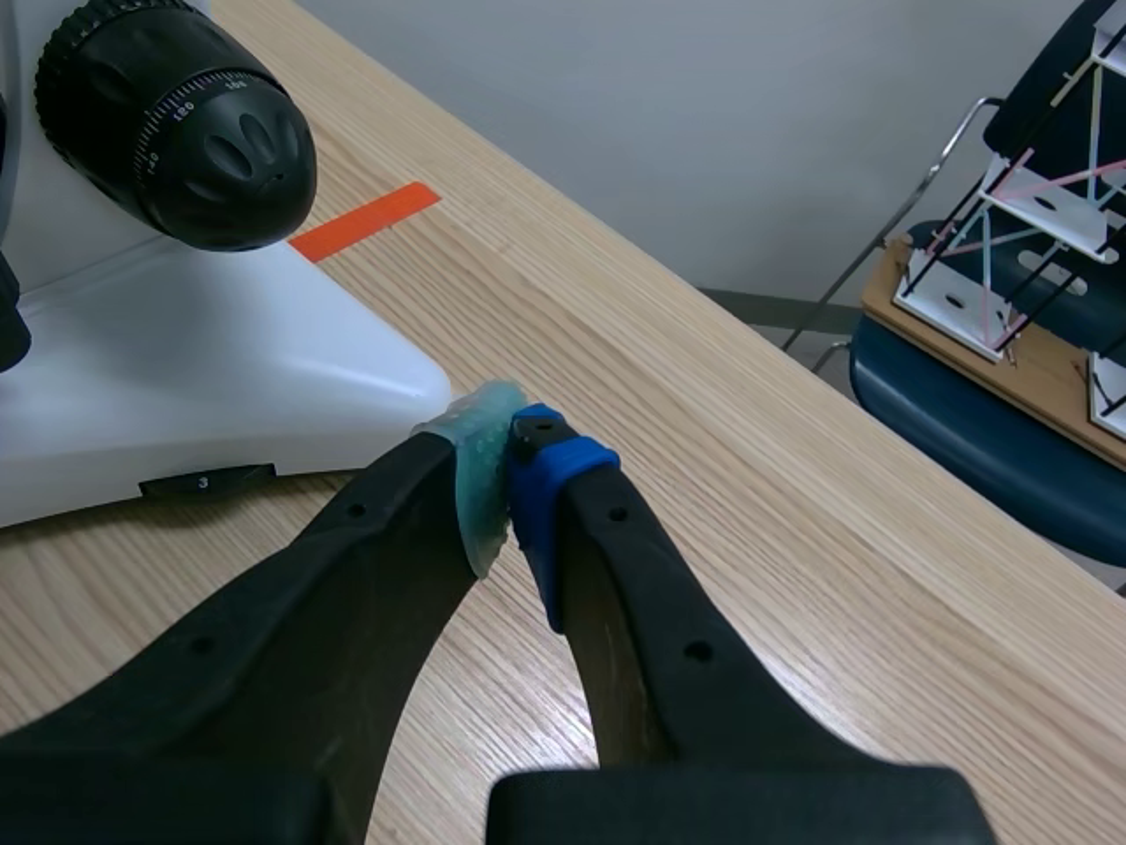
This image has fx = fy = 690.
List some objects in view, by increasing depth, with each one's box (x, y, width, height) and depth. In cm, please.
1. white microscope: [0, 0, 450, 526]; 22.4 cm
2. orange tape strip: [290, 183, 150, 79]; 35.4 cm
3. dark blue chair: [850, 317, 276, 250]; 81.1 cm
4. brown wooden board: [862, 241, 264, 229]; 89.1 cm

